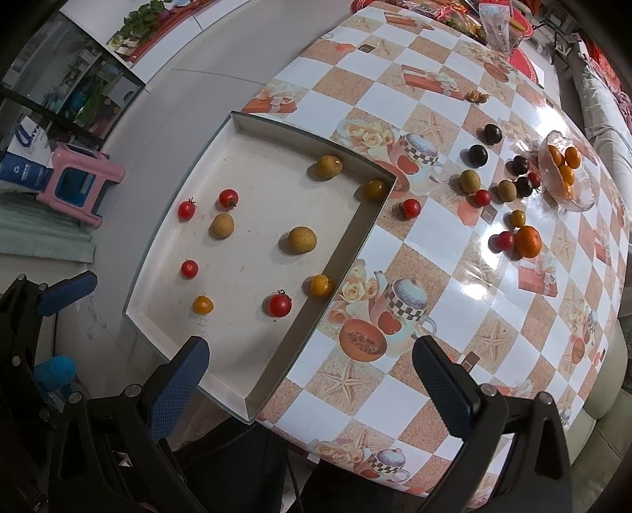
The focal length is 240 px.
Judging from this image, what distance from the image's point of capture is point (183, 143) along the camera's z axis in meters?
0.93

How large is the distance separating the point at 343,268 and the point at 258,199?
0.12 m

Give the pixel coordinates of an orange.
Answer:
[527,240]

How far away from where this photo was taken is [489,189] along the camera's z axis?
9.01 inches

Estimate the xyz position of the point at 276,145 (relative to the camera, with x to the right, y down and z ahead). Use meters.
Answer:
(-0.040, -0.147, 0.262)

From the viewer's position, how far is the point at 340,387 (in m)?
0.24

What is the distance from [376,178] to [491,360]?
0.25 metres

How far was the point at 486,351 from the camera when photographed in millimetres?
219

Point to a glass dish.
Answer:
[576, 197]

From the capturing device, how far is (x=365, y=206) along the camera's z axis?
24.5 cm

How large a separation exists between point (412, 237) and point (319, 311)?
0.408ft

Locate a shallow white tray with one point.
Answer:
(348, 252)

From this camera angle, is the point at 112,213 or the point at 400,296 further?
the point at 112,213

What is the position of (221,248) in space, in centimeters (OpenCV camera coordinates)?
(-9.9, -2.4, 25.8)

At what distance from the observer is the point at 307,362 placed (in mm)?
246

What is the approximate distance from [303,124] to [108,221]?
1.29 m

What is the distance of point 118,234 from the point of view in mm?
948

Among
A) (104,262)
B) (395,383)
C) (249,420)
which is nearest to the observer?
(249,420)

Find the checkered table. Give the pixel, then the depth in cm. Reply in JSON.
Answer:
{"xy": [454, 315], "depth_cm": 22.9}

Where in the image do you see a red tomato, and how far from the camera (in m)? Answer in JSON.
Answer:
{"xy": [410, 207], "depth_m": 0.226}

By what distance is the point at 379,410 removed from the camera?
232 millimetres

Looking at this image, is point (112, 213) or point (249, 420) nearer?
point (249, 420)
